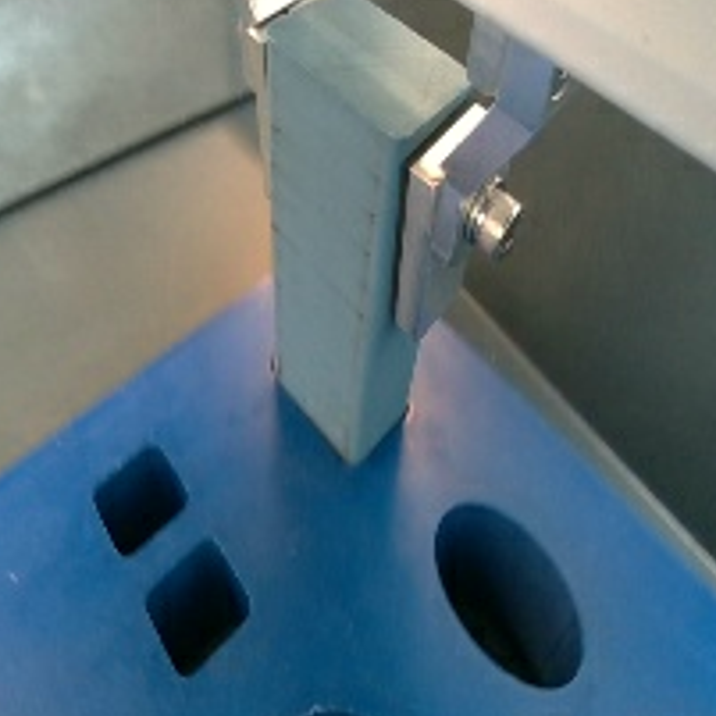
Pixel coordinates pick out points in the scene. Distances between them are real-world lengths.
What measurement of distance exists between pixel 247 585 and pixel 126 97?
0.26 metres

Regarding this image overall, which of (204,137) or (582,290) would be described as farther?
(204,137)

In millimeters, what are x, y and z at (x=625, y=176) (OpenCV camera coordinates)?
(103, -53, 217)

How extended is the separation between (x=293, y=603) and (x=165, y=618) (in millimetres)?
38

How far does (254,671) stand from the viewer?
0.14 metres

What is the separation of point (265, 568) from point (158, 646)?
31mm

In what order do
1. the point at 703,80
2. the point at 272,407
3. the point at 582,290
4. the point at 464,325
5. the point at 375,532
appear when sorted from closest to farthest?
1. the point at 703,80
2. the point at 375,532
3. the point at 272,407
4. the point at 582,290
5. the point at 464,325

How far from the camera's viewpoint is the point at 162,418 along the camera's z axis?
18.0 centimetres

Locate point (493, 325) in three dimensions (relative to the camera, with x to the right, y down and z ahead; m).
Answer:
(0.066, -0.012, 0.276)

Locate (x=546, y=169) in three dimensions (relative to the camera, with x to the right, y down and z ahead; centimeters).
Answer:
(8.0, -6.1, 23.9)

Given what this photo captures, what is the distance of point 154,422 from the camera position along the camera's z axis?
179 millimetres

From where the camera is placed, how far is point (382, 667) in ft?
0.47

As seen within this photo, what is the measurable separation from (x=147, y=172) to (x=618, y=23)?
0.987 feet

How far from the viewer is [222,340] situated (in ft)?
0.65

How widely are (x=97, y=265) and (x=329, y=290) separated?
19.2cm

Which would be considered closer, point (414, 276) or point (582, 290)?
point (414, 276)

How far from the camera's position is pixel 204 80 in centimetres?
34.8

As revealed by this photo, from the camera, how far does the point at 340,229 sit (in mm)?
129

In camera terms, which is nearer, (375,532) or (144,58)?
(375,532)

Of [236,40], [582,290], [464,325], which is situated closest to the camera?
[582,290]

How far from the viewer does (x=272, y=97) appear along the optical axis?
127mm

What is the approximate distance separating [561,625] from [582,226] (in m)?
0.12

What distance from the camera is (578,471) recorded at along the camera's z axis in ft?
0.59
